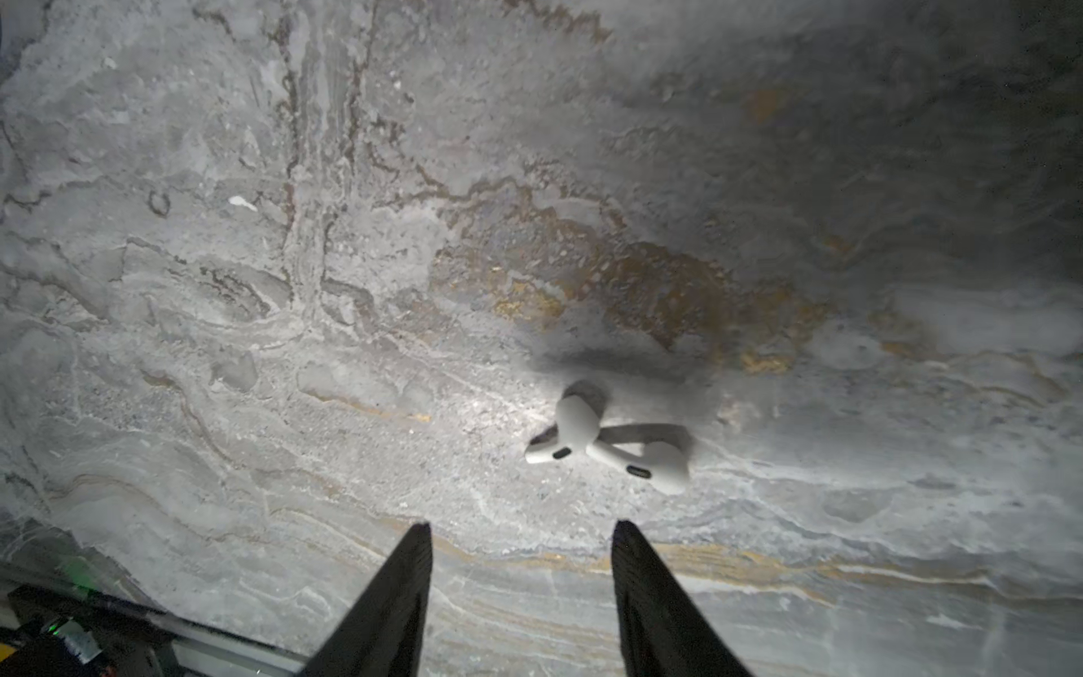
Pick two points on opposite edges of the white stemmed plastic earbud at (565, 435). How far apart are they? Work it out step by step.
Actual size ≈ 2.4 cm
Endpoints: (549, 461), (587, 404)
Size in pixels = √((587 - 549)² + (461 - 404)²) = 69 px
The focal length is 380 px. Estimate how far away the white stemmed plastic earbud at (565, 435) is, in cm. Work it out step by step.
Distance = focal length × actual size / size in pixels = 380 × 2.4 / 69 = 13.2 cm
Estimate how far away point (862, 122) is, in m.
0.092
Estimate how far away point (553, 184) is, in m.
0.117
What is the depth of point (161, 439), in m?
0.217
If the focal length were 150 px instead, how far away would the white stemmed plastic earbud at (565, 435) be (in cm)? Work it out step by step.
Distance = focal length × actual size / size in pixels = 150 × 2.4 / 69 = 5.2 cm
